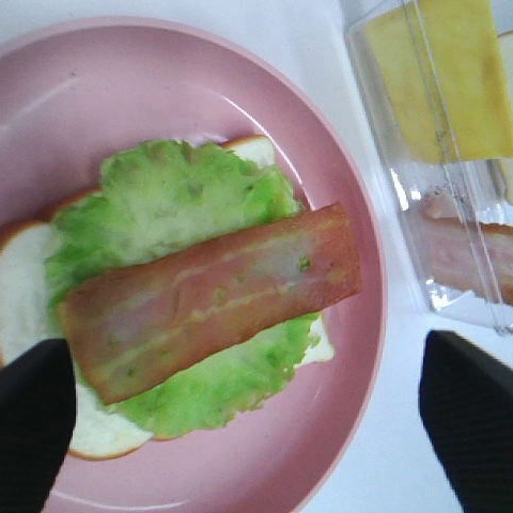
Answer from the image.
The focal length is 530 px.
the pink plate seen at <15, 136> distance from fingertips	13.0 centimetres
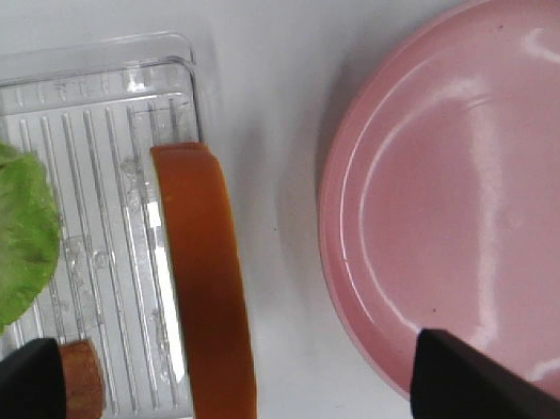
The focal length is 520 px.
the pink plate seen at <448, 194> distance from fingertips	19.2 centimetres
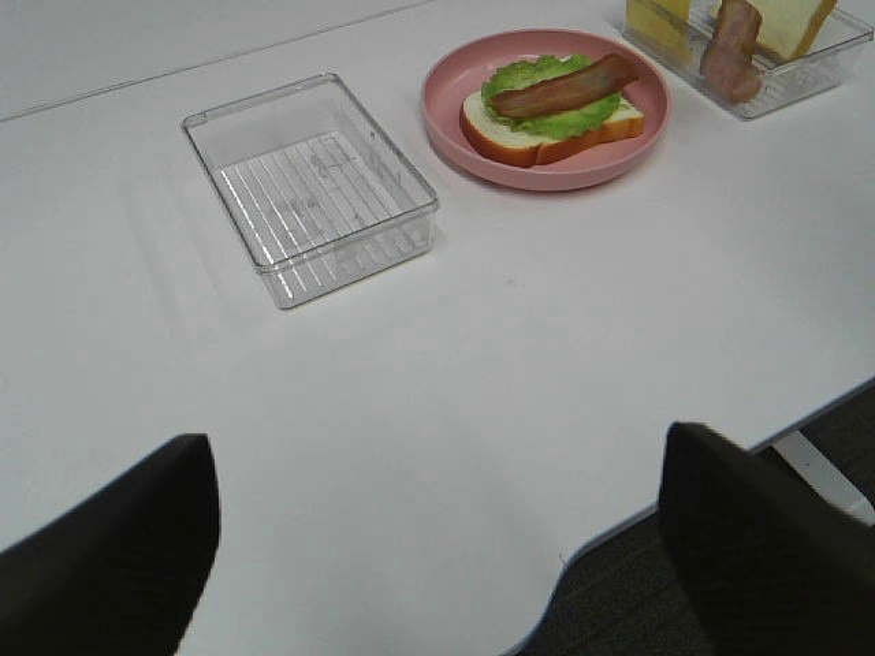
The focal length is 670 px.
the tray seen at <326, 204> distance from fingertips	43.7 centimetres
